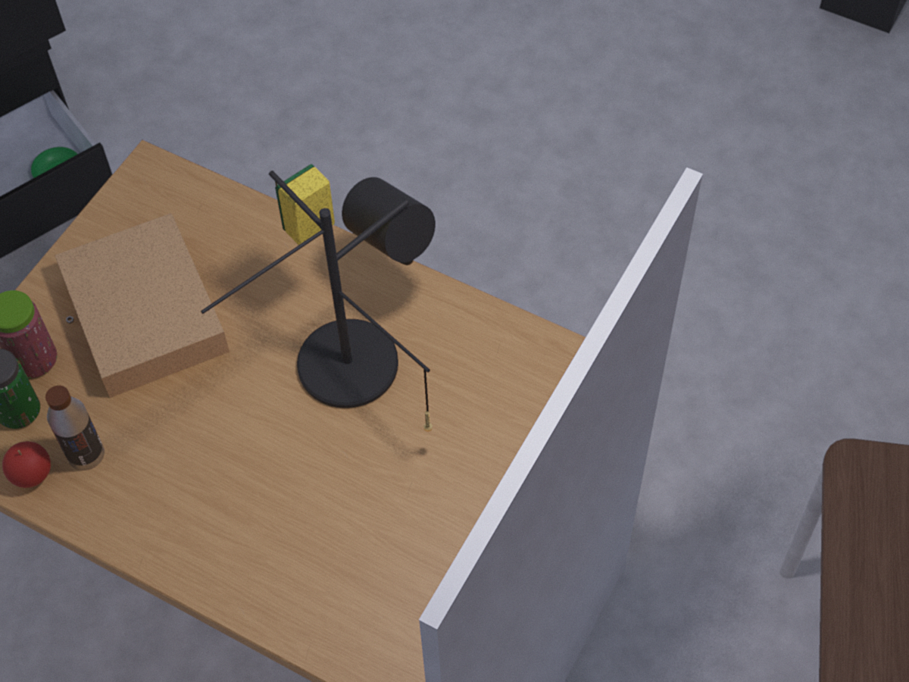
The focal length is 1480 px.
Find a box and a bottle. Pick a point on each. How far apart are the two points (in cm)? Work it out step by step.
Box: pixel (142, 305), depth ~ 207.5 cm
Bottle: pixel (73, 429), depth ~ 190.8 cm
Difference across the image ~ 17.2 cm
Depth difference = 207.5 - 190.8 = 16.7 cm
Straight-line distance = sqrt(difference across the image**2 + depth difference**2) = sqrt(17.2**2 + 16.7**2) = 24.0 cm
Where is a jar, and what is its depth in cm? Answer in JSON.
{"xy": [26, 333], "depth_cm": 198.7}
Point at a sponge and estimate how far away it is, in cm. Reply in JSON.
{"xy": [311, 195], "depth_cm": 185.9}
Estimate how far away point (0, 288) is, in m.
3.017
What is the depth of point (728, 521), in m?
2.712
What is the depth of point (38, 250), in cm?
306.6
